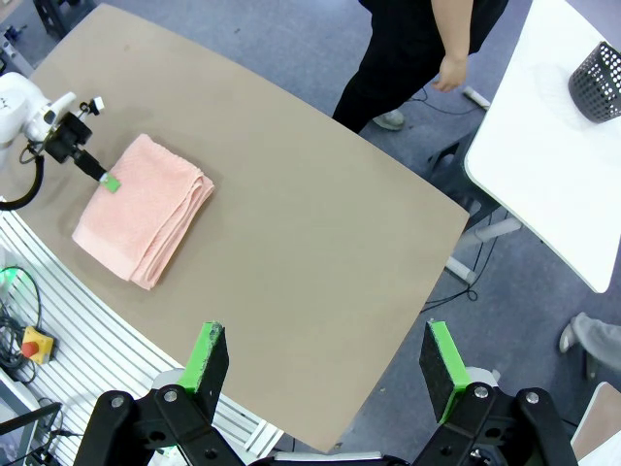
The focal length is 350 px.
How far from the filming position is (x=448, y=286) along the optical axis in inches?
64.97

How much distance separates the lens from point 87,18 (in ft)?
2.421

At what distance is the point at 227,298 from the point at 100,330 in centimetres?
39.2

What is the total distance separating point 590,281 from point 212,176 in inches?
40.15

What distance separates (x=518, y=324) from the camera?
5.399ft

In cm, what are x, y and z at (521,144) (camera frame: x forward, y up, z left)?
(80.0, 25.5, -55.9)

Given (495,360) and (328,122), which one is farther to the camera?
(495,360)

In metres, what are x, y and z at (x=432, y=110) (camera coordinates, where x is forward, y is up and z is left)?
(1.837, 0.739, -0.686)

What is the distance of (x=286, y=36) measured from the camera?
5.834 ft

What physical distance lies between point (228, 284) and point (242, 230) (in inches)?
4.31

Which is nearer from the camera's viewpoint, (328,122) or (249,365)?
(249,365)

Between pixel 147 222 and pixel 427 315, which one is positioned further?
pixel 427 315

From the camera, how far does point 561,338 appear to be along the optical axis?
1623mm

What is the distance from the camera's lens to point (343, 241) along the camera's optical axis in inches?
27.46

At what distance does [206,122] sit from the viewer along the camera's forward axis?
71.3cm

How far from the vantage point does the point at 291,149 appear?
0.721m

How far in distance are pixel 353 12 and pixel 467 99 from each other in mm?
888

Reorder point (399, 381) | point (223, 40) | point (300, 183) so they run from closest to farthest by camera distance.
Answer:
1. point (300, 183)
2. point (399, 381)
3. point (223, 40)

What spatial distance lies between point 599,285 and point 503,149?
0.496 metres

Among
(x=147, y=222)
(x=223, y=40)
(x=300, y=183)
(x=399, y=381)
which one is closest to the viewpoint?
(x=147, y=222)

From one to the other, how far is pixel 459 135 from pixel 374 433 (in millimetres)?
1655

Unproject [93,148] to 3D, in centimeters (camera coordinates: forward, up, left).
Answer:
(67.7, 20.9, 50.0)

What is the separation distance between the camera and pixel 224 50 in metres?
1.729
